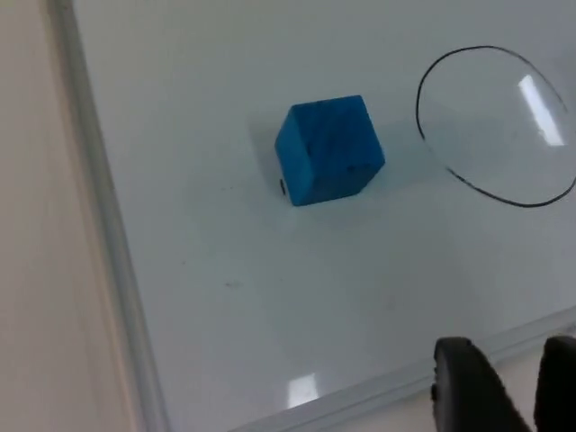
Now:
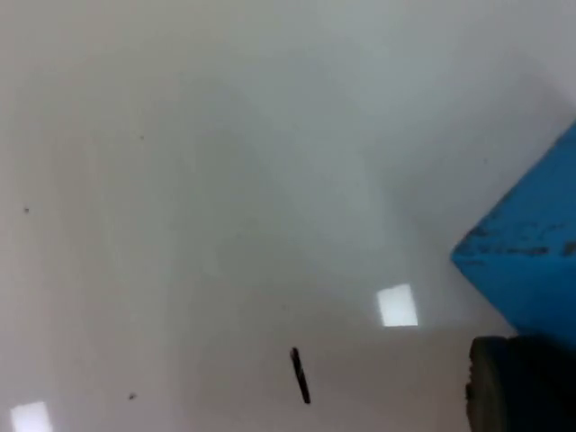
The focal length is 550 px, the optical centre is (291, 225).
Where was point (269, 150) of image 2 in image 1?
[268, 125]
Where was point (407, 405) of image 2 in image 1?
[315, 206]
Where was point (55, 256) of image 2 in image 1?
[199, 149]
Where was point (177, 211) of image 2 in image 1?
[238, 140]
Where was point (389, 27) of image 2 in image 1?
[306, 93]
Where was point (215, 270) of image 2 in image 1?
[250, 159]
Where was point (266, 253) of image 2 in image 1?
[267, 155]
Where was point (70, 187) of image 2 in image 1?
[204, 130]
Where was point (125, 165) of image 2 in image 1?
[221, 125]
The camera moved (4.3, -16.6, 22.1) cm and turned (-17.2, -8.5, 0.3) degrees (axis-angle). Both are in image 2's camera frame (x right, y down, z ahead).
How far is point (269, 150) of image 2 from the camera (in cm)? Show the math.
Same point in image 1: (268, 125)
Lens distortion: small
Corrected for the turn = (268, 125) rotated by (17.2, 8.5, -0.3) degrees = (351, -63)
Shift in y = -63 - 150 = -213 px
Pixels from centre = -63 - 225 = -288 px
Depth = (focal length · move down - pixels from centre · move ahead) / shift = (550 · (-16.6) - (-288) · 22.1) / (-213) = (-9130 - (-6364.8)) / (-213) = -2765.2 / (-213) = 13.0 cm
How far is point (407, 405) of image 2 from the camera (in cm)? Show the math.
Same point in image 1: (315, 206)
Lens distortion: small
Corrected for the turn = (315, 206) rotated by (17.2, 8.5, -0.3) degrees = (402, 31)
Shift in y = 31 - 405 = -374 px
Pixels from centre = 31 - 225 = -194 px
Depth = (focal length · move down - pixels from centre · move ahead) / shift = (550 · (-16.6) - (-194) · 22.1) / (-374) = (-9130 - (-4287.4)) / (-374) = -4842.6 / (-374) = 12.9 cm
